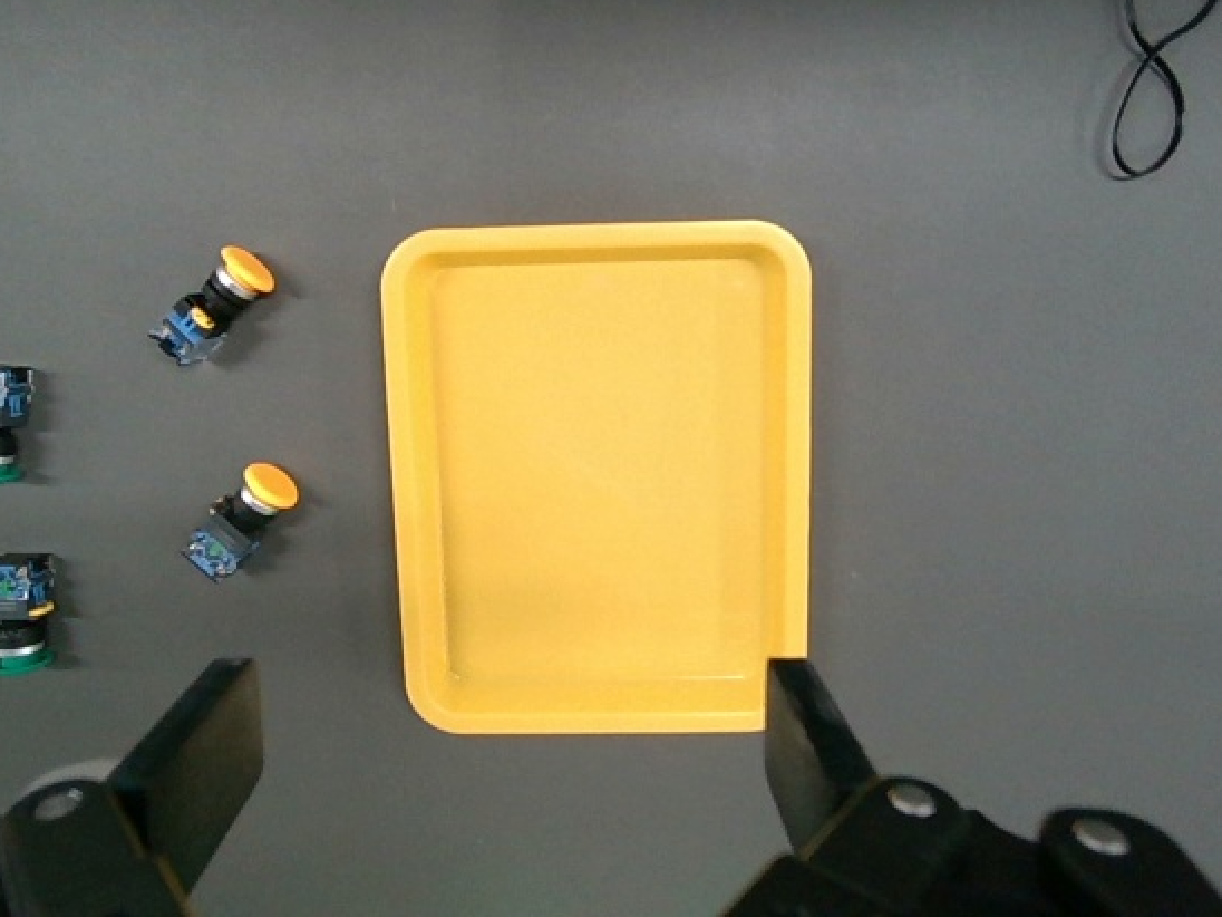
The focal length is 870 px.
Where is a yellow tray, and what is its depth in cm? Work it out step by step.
Position in the image: (603, 483)
Endpoints: (596, 226), (596, 732)
Size in the image = 732 − 226 = 506 px
Actual size ≈ 33.3 cm
Depth = focal length × actual size ÷ size in the image = 870 × 33.3 ÷ 506 = 57.3 cm
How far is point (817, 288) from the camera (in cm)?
55.4
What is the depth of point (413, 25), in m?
0.542
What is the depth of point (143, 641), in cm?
61.2
